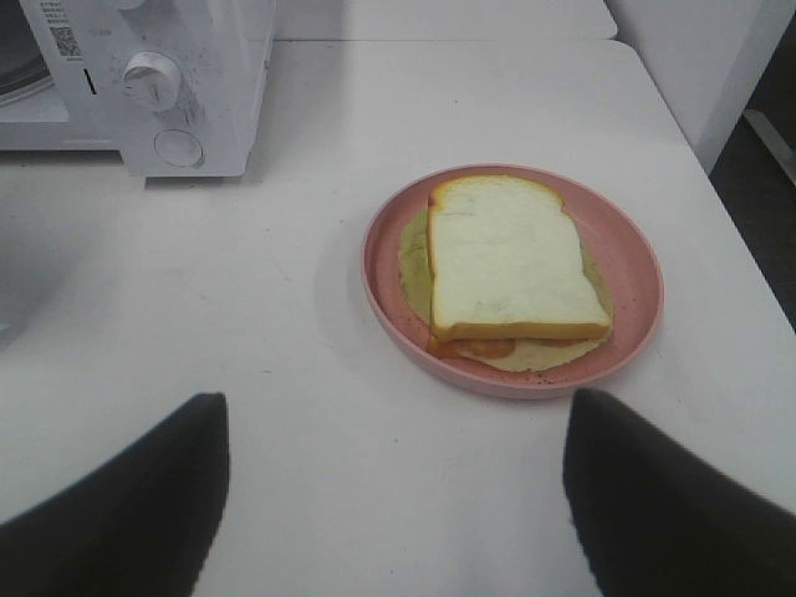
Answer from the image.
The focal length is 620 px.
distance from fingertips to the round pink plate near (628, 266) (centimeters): 38
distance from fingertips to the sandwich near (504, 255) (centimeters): 30
